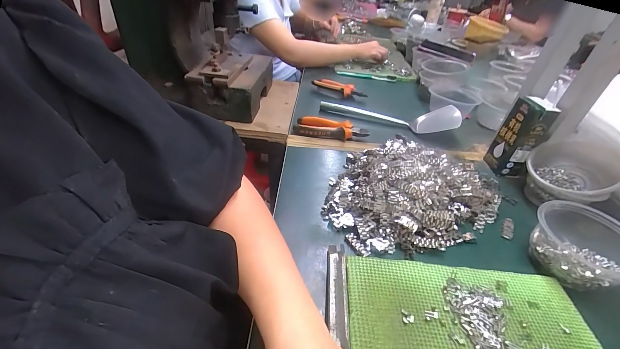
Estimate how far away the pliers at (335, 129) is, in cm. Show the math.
Edge pixels: (293, 126), (369, 134)
True size across the line of sight ≈ 15.6 cm
Size in the image = √((369 - 293)² + (134 - 126)²) = 76 px
Focal length ≈ 280 px
Depth = focal length × true size / size in the image = 280 × 15.6 / 76 = 57.5 cm
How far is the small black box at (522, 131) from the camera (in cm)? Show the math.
Edge pixels: (544, 99), (497, 174)
True size across the line of sight ≈ 15.5 cm
Size in the image = √((544 - 497)² + (174 - 99)²) = 89 px
Depth = focal length × true size / size in the image = 280 × 15.5 / 89 = 48.8 cm
